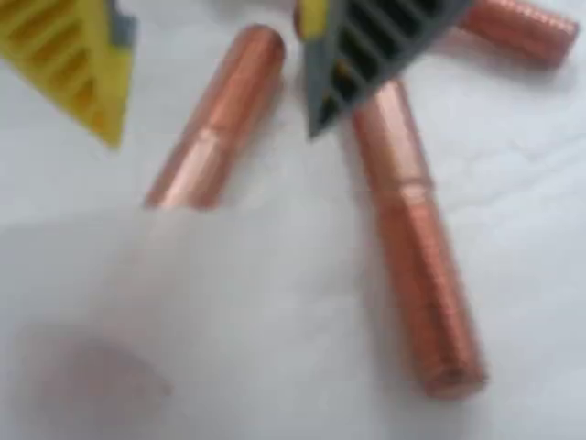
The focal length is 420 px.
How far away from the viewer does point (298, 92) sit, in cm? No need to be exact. 13 centimetres.
